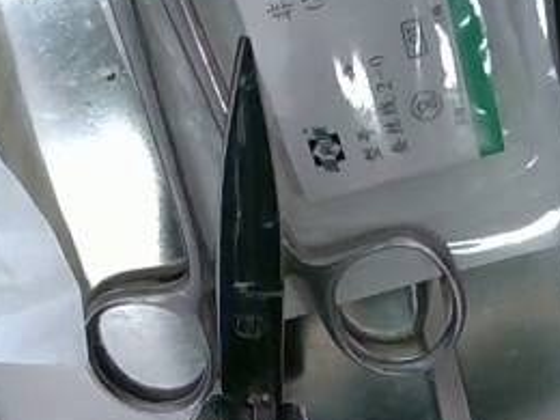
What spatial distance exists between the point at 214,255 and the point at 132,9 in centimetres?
4.0

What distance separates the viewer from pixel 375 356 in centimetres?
14.4

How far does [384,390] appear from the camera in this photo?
15.4cm

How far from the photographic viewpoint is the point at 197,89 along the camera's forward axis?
0.402 ft

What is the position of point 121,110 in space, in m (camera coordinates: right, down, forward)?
(-0.023, -0.014, 0.125)

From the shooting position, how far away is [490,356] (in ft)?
0.491

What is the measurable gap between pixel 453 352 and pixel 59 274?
69mm

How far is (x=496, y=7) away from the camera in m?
0.116

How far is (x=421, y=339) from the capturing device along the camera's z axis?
14.7cm

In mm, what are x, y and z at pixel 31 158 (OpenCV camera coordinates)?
(-37, -7, 128)

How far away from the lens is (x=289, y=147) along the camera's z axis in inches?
4.95

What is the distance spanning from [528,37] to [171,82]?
0.162ft

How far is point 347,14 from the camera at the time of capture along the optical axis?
4.56 inches

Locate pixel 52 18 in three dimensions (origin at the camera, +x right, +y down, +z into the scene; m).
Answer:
(-0.030, -0.025, 0.118)

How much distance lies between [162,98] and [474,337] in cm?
6.8

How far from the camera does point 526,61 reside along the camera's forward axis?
119mm
